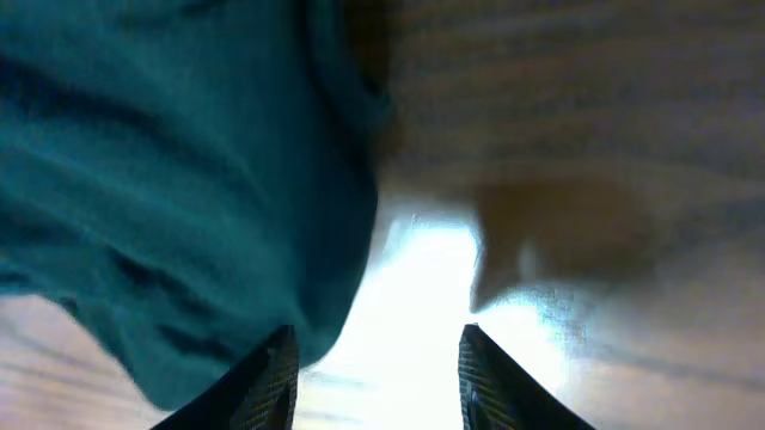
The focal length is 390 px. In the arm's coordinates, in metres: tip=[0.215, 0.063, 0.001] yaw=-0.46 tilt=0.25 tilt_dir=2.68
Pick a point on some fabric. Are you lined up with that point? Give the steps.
Fabric: pixel (193, 111)
Going straight down, the gripper lands at: (393, 311)
Error right in the image ~ -0.046 m
Error up in the image ~ 0.055 m
Image right, in the arm's axes = (cos(yaw), sin(yaw)) = (cos(-0.46), sin(-0.46)) = (0.896, -0.444)
Image up, in the arm's axes = (-sin(yaw), cos(yaw)) = (0.444, 0.896)
Move = error right * image right + error up * image up = -0.046 * (0.896, -0.444) + 0.055 * (0.444, 0.896) = (-0.017, 0.070) m
Goal = tip + move = (0.215, 0.063) + (-0.017, 0.070) = (0.198, 0.133) m
Distance to move = sqrt((-0.017)**2 + 0.070**2) = 0.072 m
Lined up (within 0.02 m)? 0.072 >= 0.02, so no
